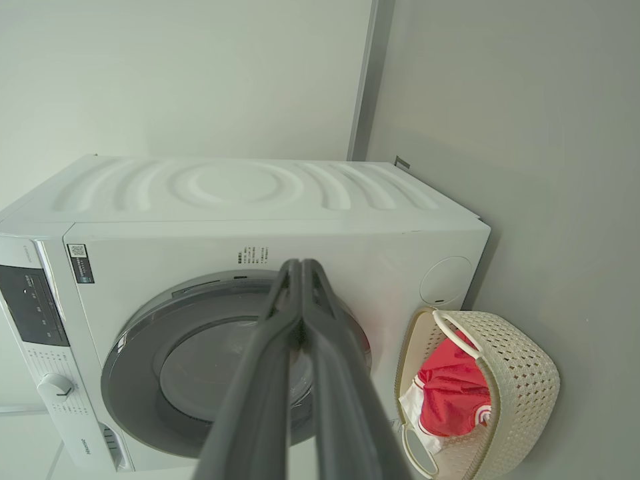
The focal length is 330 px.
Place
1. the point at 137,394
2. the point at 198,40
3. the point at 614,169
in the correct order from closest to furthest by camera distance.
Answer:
the point at 614,169 → the point at 137,394 → the point at 198,40

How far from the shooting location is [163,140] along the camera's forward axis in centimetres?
94.2

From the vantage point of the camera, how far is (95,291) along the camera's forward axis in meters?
0.419

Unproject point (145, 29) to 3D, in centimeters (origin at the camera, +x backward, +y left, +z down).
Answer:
(-80.0, 45.8, -55.5)

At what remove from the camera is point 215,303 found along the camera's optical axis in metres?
0.469

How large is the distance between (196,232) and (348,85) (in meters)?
0.776

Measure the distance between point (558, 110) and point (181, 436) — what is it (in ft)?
2.517

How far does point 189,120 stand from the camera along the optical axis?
94.0cm

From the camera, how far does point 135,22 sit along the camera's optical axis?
78.6 centimetres

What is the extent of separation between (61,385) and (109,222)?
27.7cm

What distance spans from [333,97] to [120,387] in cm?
92.8

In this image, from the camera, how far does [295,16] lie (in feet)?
2.920

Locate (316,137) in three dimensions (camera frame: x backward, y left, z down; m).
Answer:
(-1.063, 0.017, -0.333)

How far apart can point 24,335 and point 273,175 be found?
19.84 inches

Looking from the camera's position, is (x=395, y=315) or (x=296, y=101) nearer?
(x=395, y=315)

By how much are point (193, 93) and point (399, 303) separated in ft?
2.659

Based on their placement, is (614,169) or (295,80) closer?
(614,169)

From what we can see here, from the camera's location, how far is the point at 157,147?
94.8 cm

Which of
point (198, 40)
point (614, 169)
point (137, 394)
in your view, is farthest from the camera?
point (198, 40)

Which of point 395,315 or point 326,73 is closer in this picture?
point 395,315

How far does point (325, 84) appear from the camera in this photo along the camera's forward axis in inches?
39.10

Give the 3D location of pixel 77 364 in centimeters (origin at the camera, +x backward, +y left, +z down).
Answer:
(-46.1, 37.1, 19.1)

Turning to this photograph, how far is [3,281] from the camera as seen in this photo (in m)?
0.378
